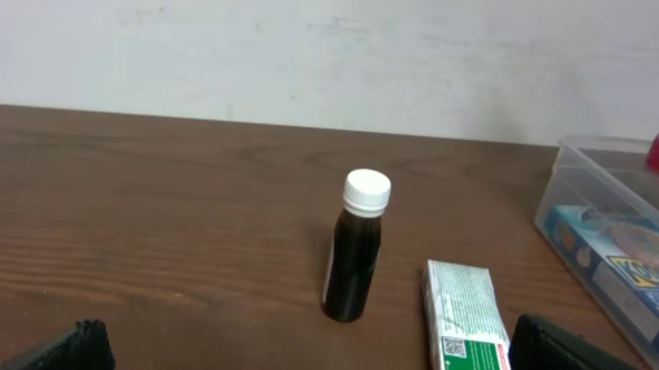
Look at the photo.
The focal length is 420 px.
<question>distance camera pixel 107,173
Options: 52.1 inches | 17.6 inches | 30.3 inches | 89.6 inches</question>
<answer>17.6 inches</answer>
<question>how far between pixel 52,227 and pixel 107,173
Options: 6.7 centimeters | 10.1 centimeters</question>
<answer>10.1 centimeters</answer>
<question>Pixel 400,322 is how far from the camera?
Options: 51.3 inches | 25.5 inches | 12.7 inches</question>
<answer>12.7 inches</answer>
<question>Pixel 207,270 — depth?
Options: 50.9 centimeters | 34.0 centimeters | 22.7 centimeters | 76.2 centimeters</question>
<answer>34.0 centimeters</answer>
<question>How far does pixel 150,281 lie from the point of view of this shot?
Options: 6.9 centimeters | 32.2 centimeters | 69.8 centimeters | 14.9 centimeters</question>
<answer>32.2 centimeters</answer>
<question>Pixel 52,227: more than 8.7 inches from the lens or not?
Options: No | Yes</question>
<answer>Yes</answer>
